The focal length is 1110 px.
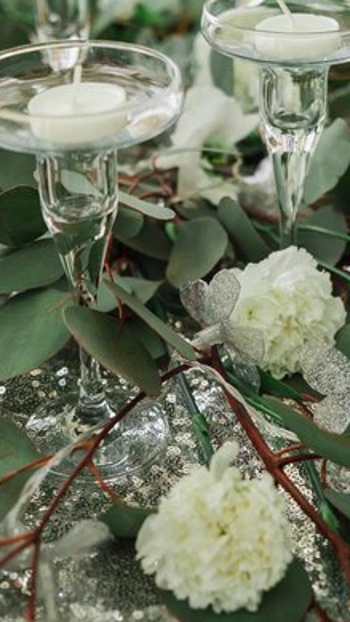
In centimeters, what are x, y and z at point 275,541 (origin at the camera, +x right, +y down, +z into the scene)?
(5, 11, 56)

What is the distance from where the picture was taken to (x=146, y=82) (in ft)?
2.32

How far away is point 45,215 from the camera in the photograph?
665mm

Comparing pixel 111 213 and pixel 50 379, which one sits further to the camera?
pixel 50 379

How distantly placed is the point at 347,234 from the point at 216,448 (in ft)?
0.76

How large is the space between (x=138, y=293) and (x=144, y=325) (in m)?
0.04

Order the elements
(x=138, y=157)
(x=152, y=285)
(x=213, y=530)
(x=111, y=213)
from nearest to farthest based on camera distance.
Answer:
(x=213, y=530) < (x=111, y=213) < (x=152, y=285) < (x=138, y=157)

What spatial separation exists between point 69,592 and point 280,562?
13cm

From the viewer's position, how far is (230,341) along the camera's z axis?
70cm

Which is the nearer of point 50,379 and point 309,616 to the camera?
point 309,616

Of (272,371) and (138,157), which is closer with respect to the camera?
(272,371)

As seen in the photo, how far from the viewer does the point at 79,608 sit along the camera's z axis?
0.61 metres

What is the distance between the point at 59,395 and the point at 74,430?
0.05 metres

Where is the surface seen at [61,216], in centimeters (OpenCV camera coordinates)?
(-7, -6, 65)

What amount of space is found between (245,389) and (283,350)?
0.12 feet

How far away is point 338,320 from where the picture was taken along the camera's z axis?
74 centimetres

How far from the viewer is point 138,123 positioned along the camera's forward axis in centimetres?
61

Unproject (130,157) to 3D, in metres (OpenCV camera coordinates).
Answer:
(-0.05, -0.16, 1.14)

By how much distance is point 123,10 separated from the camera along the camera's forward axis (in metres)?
1.28

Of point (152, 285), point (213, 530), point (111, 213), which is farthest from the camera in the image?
point (152, 285)

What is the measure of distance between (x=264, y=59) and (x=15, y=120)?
7.4 inches

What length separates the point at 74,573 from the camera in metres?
0.63

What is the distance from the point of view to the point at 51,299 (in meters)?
0.77
